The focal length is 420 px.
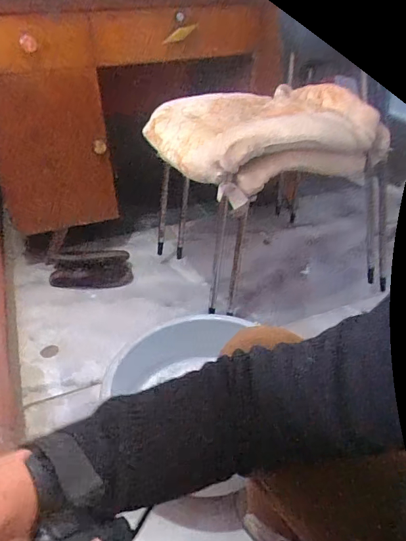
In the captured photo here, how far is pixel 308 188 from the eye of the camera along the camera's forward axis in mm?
1536

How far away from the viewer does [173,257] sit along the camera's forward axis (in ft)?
4.52

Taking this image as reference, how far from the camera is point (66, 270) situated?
49.86 inches

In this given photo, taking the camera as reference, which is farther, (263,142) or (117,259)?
(117,259)

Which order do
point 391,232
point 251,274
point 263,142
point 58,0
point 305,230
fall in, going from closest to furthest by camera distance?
point 263,142 → point 58,0 → point 391,232 → point 251,274 → point 305,230

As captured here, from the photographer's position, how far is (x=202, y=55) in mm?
1287

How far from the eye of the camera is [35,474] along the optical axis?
0.25 m

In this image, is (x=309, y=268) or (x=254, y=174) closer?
(x=254, y=174)

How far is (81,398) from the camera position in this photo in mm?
951

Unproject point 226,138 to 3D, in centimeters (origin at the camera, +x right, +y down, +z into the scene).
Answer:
(4.7, -26.2, 83.9)

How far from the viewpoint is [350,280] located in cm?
124.5

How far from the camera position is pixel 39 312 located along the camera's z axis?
3.828 feet

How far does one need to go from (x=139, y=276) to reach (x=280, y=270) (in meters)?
0.43

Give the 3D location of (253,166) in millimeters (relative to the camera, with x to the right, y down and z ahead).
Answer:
(103, -214, 872)

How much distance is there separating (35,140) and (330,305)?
947mm

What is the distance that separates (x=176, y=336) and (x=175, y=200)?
0.61 m

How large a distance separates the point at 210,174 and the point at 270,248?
0.60 metres

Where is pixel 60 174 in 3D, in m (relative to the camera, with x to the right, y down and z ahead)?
(-0.441, -0.297, 1.317)

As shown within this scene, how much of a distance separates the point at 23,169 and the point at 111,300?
1.604ft

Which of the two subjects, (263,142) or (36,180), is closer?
(263,142)

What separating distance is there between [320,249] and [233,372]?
108.4cm

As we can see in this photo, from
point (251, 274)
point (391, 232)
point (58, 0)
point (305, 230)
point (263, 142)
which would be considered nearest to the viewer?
point (263, 142)

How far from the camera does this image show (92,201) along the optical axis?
56.28 inches
